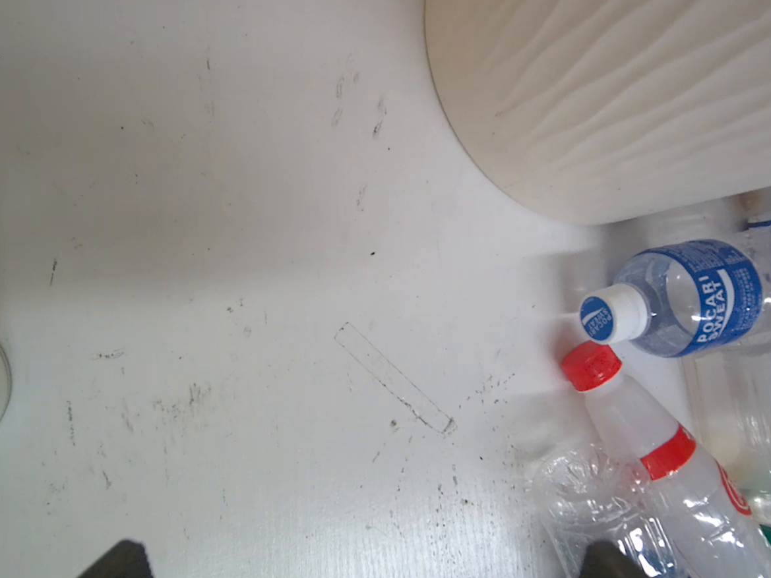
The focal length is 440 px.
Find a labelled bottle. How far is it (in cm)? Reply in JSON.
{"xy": [704, 292], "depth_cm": 23.9}
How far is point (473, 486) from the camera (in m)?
0.262
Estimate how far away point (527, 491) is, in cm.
27.0
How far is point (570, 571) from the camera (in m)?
0.244
